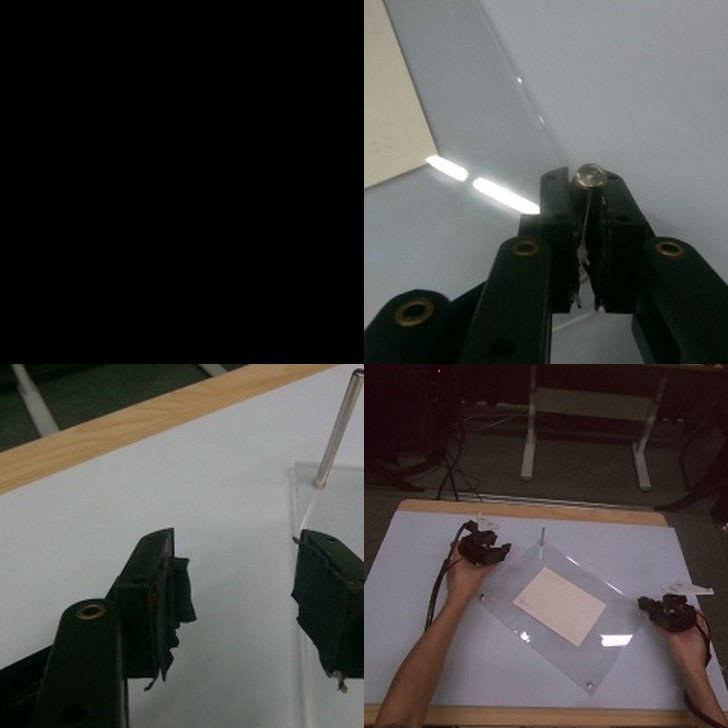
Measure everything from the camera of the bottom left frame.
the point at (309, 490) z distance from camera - 197 mm
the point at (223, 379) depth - 309 mm
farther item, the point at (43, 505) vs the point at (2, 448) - the point at (2, 448)
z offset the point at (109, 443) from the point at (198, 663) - 120 mm
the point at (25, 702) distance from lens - 66 mm
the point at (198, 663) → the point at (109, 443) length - 189 mm
